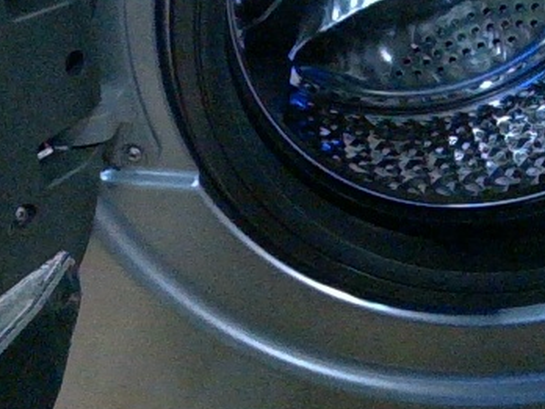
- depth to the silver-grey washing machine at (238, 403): 47.2 centimeters.
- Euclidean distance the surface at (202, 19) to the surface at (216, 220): 12.6 centimeters.
